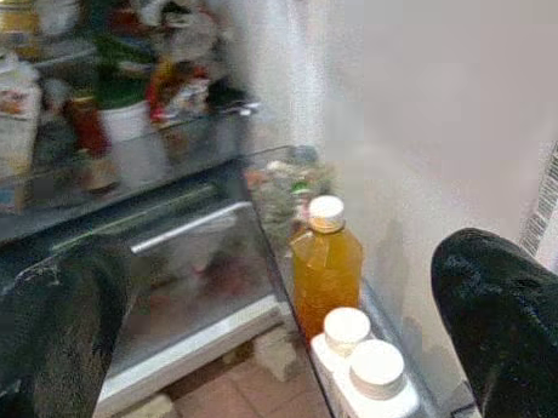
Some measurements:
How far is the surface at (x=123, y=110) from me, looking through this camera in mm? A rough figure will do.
739 millimeters
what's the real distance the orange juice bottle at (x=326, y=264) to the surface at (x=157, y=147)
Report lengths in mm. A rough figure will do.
445 millimeters
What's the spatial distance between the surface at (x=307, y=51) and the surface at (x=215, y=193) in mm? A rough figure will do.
297 millimeters
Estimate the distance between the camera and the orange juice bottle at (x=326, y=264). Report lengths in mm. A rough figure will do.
444 millimeters
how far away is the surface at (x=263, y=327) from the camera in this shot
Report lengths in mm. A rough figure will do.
924 millimeters
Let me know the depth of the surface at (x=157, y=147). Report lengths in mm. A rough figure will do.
790 millimeters
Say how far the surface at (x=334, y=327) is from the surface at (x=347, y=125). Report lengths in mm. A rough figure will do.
281 millimeters
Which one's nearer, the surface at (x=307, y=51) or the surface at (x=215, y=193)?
the surface at (x=307, y=51)
